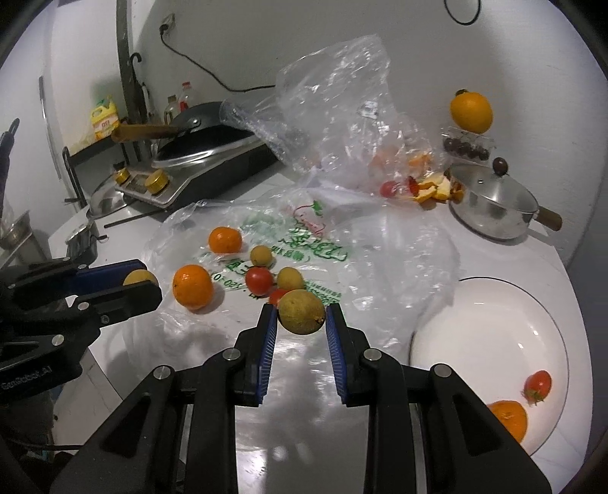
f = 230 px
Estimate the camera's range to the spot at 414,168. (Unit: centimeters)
around 37.2 centimeters
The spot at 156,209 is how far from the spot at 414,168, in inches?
around 20.5 inches
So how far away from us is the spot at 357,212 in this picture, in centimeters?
around 25.7 centimeters
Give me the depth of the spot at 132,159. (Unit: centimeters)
around 93.6 centimeters
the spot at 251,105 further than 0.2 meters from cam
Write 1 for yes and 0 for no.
1
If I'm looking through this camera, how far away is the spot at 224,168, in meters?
around 0.378 meters
